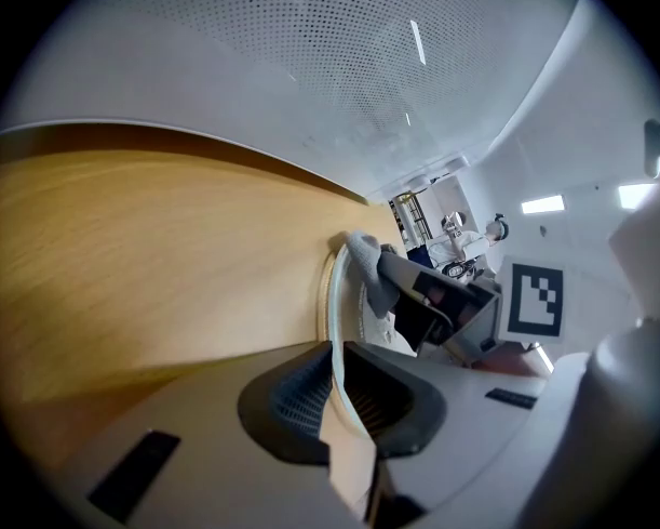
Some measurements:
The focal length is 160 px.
Prompt: Estimate the distance from the camera to point (440, 306). Answer in cm. Answer in a sentence.
Response: The camera is 13.1 cm from point (440, 306).

Prompt: Which of these two is further from the camera: point (364, 146), point (322, 194)? Answer in a sentence.
Response: Point (322, 194) sits farther back.

Prompt: Say which is more distant from the camera: point (436, 289) or point (297, 341). Answer in a sentence.
Response: Point (436, 289) is further away.

Prompt: Is distance camera to point (300, 283) smaller than 8.3 cm? True or false?
Response: false

Prompt: Camera-to-point (233, 358) range? Answer in cm. Tell me briefly.
Response: Depth: 6.8 cm.

Prompt: Next, the distance between point (364, 146) and point (322, 194). Answer in cm. Tell me briefly.
Response: About 8.1 cm, straight-line.

